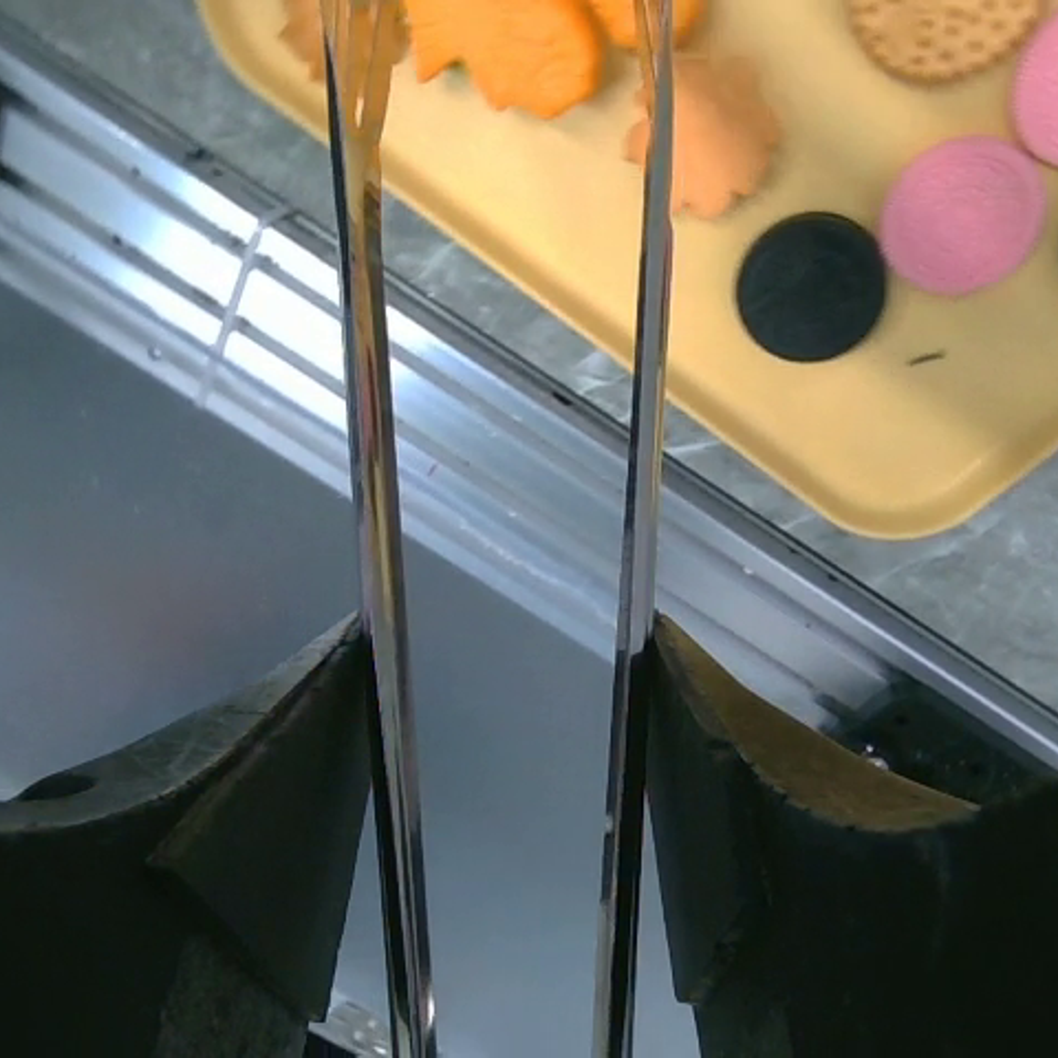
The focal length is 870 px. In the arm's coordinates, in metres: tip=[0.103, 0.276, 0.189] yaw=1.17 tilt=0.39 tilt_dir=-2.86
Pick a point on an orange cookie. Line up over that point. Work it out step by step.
Orange cookie: at (726, 126)
Going straight down, the gripper lands at: (661, 301)
Offset right in the image ≈ 0.017 m
Offset up in the image ≈ 0.058 m
Image right, in the arm's axes = (cos(yaw), sin(yaw)) = (cos(1.17), sin(1.17)) = (0.390, 0.921)
Image up, in the arm's axes = (-sin(yaw), cos(yaw)) = (-0.921, 0.390)
Move = offset right × image right + offset up × image up = 0.017 × (0.390, 0.921) + 0.058 × (-0.921, 0.390) = (-0.047, 0.038) m
Goal = tip + move = (0.103, 0.276) + (-0.047, 0.038) = (0.056, 0.314) m
Length of the move = √((-0.047)² + 0.038²) = 0.060 m
Lined up already (within 0.02 m)? 0.060 ≥ 0.02, so no
